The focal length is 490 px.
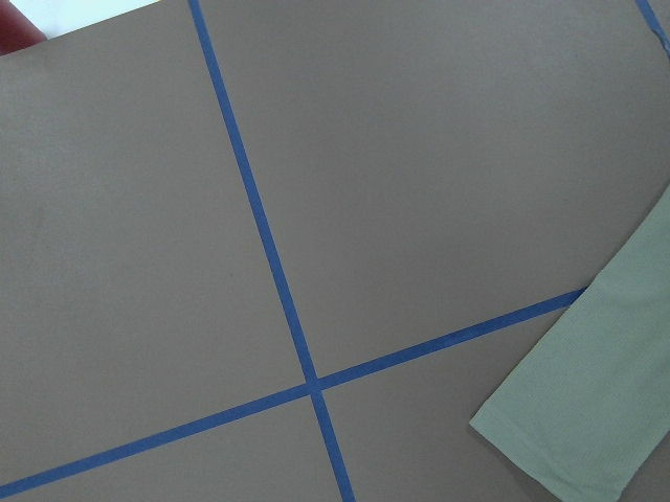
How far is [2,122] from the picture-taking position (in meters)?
0.47

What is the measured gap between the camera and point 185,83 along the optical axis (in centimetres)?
46.4

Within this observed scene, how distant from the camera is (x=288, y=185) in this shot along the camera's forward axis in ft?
1.44

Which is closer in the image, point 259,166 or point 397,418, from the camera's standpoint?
point 397,418

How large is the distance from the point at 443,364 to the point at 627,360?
14.9cm

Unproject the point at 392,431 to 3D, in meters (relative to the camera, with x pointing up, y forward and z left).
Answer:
(-0.145, 0.396, -0.046)

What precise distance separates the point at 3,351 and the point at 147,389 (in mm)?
135

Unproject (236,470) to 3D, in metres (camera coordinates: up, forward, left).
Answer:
(-0.177, 0.398, 0.081)

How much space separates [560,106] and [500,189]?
0.10m

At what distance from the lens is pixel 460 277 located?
0.42m

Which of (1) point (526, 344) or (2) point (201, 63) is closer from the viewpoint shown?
(1) point (526, 344)

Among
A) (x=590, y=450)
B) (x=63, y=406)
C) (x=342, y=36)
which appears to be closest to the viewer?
(x=590, y=450)

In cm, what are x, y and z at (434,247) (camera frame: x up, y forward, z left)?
(0.6, 42.2, -8.6)

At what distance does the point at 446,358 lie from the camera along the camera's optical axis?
40.4 centimetres

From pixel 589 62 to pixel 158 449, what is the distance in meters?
0.51

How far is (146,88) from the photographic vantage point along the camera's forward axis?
46.5cm

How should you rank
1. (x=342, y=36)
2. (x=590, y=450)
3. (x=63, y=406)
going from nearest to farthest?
1. (x=590, y=450)
2. (x=63, y=406)
3. (x=342, y=36)

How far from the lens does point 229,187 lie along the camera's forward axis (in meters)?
0.44

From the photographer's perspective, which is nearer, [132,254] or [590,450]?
[590,450]

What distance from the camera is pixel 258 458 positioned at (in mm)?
398

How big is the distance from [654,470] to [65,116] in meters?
0.60

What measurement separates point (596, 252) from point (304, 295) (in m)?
0.25

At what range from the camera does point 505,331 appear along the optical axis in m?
0.41
